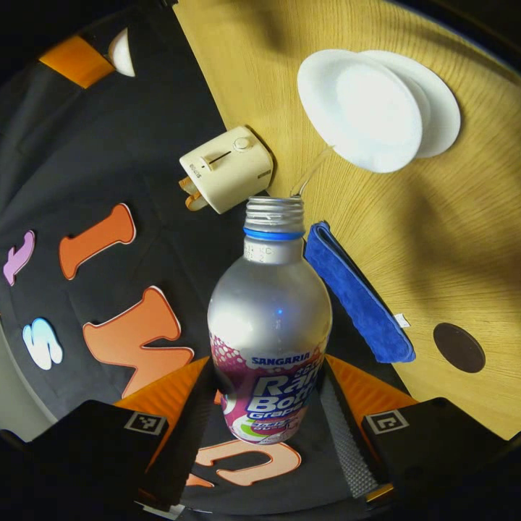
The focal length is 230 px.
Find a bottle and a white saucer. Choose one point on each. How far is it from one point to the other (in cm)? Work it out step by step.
Bottle: at (270, 313), depth ≈ 8.7 cm
White saucer: at (367, 131), depth ≈ 10.0 cm
Difference across the image ≈ 11.9 cm
Depth difference = 10.0 - 8.7 = 1.3 cm
Distance = √(difference across the image² + depth difference²) = √(11.9² + 1.3²) = 12.0 cm
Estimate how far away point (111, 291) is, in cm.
51.0
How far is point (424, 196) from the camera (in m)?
0.144
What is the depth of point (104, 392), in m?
0.431
